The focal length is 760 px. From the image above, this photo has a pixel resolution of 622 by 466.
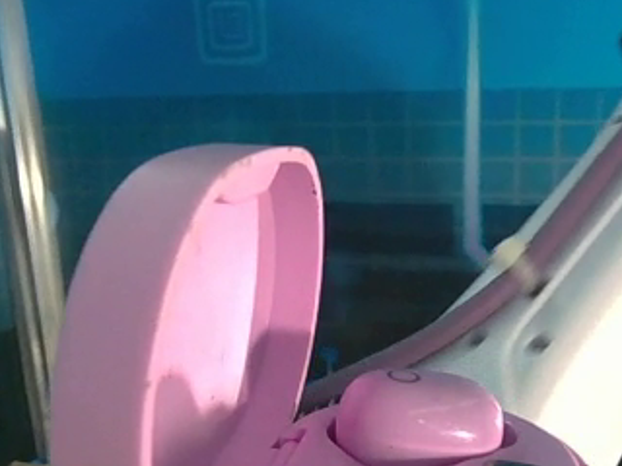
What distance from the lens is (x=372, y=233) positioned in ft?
2.579

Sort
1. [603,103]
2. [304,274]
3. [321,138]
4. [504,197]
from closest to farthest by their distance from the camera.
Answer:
[304,274] → [603,103] → [504,197] → [321,138]

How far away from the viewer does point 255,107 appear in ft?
2.639

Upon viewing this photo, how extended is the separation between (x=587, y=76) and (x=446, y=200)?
7.00 inches

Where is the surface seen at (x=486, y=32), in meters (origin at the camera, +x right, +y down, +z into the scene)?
(0.166, -0.188, 0.715)

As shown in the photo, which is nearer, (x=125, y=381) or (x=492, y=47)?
(x=125, y=381)

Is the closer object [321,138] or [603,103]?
[603,103]

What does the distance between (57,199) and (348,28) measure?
1.273 feet

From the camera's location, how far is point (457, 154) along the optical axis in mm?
743

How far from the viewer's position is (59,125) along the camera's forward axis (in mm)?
884

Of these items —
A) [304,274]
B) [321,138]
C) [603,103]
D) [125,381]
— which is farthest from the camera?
[321,138]

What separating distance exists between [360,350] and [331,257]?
0.106 metres

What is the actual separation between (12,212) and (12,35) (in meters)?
0.186

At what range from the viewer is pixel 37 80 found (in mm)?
882

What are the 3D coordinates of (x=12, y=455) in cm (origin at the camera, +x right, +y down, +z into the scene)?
(-34.2, 25.7, 89.5)

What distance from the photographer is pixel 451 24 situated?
0.725m

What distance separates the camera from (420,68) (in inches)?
29.21

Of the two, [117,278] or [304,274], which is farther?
[304,274]

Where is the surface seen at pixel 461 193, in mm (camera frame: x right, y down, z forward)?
(150, -40, 749)

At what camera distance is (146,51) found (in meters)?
0.834

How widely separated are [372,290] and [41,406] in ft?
1.378

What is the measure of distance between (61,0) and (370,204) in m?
0.391

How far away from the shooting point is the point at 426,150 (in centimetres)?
75.3
